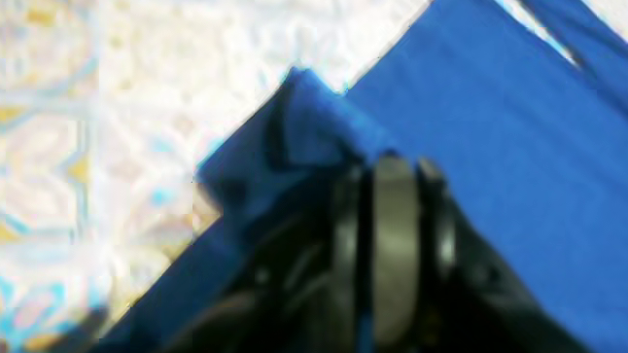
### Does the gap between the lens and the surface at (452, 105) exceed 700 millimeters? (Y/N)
N

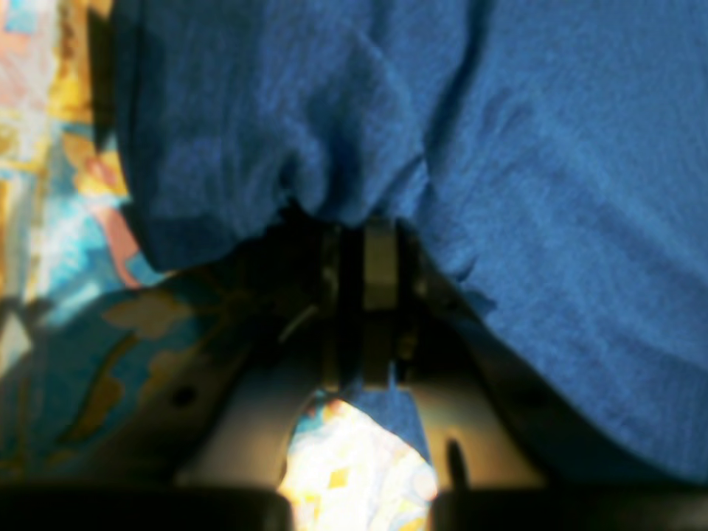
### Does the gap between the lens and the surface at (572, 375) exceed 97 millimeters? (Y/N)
Y

